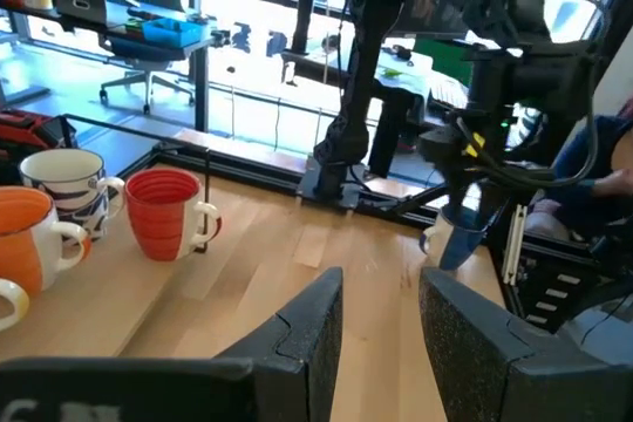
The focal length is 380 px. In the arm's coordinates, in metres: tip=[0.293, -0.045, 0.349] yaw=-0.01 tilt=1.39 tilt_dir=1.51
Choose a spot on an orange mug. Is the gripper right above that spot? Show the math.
Orange mug: pixel (16, 232)
Where the gripper would land: below the picture
Gap right in the picture: about -0.288 m
Gap up in the picture: about 0.220 m
Picture right, in the arm's axes = (cos(yaw), sin(yaw)) = (cos(-0.01), sin(-0.01)) = (1.000, -0.010)
Picture up, in the arm's axes = (-sin(yaw), cos(yaw)) = (0.010, 1.000)
Move = gap right * picture right + gap up * picture up = -0.288 * (1.000, -0.010) + 0.220 * (0.010, 1.000) = (-0.286, 0.223) m
Target = tip + move = (0.293, -0.045) + (-0.286, 0.223) = (0.007, 0.178) m
Distance to move = sqrt((-0.286)^2 + 0.223^2) = 0.363 m
Lined up (within 0.02 m)? 0.363 >= 0.02, so no
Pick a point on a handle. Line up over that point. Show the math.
Handle: pixel (66, 229)
Where the gripper would land: below the picture
Gap right in the picture: about -0.267 m
Gap up in the picture: about 0.255 m
Picture right, in the arm's axes = (cos(yaw), sin(yaw)) = (cos(-0.01), sin(-0.01)) = (1.000, -0.010)
Picture up, in the arm's axes = (-sin(yaw), cos(yaw)) = (0.010, 1.000)
Move = gap right * picture right + gap up * picture up = -0.267 * (1.000, -0.010) + 0.255 * (0.010, 1.000) = (-0.264, 0.258) m
Target = tip + move = (0.293, -0.045) + (-0.264, 0.258) = (0.029, 0.213) m
Distance to move = sqrt((-0.264)^2 + 0.258^2) = 0.369 m
Lined up before moving (within 0.02 m)? 0.369 >= 0.02, so no
